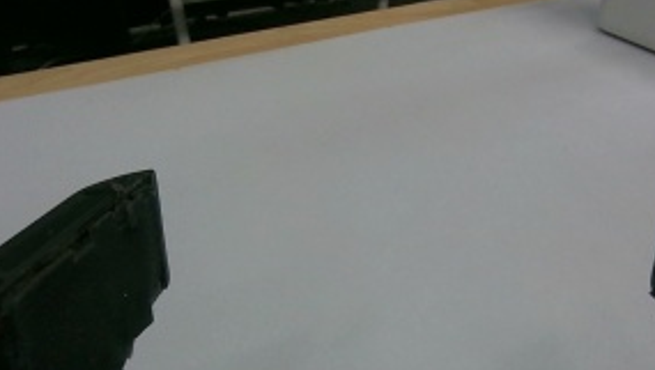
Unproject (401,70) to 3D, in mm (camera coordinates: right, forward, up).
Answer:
(60, 403, 94)

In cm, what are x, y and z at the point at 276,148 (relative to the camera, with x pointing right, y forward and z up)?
(-3.1, 31.9, 2.3)

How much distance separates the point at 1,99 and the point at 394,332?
377mm

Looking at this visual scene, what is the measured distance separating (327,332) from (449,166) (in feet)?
0.446

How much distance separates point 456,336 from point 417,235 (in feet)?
0.201

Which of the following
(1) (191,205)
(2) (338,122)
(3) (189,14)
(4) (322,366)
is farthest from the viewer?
(3) (189,14)

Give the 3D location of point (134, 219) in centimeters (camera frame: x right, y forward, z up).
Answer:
(-3.0, 8.1, -0.5)

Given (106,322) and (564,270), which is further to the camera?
(564,270)

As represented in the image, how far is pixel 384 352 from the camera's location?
20.2cm

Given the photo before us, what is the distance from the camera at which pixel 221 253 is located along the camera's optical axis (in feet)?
0.818

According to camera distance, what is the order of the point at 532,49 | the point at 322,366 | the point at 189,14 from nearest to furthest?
the point at 322,366 < the point at 532,49 < the point at 189,14

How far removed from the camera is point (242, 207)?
27.5 centimetres

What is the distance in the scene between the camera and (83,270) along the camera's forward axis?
0.069 m

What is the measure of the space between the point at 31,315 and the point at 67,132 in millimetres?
317

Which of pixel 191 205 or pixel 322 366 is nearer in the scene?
pixel 322 366

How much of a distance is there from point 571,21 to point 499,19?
0.071 m

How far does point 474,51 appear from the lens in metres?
0.430

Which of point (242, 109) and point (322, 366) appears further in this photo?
point (242, 109)

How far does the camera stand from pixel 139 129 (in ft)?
1.119

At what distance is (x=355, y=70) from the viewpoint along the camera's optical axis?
40.5 centimetres

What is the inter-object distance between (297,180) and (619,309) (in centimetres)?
17.7

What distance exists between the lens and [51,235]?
0.227 feet

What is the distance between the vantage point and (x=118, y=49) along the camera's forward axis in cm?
165.7
